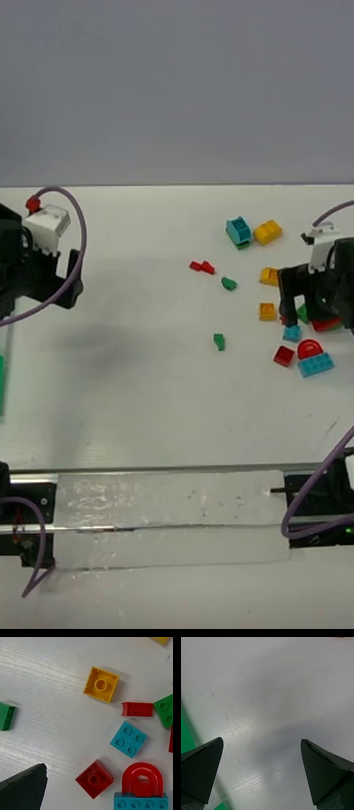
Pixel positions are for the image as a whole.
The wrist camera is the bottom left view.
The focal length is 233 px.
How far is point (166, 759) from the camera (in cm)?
28.1
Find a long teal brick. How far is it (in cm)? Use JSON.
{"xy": [141, 808], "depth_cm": 26.8}
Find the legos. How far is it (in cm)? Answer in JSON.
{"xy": [128, 738], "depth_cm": 26.2}
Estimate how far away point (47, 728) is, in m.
0.28
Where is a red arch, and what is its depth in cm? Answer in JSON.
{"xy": [142, 779], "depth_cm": 27.8}
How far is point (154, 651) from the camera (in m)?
0.27
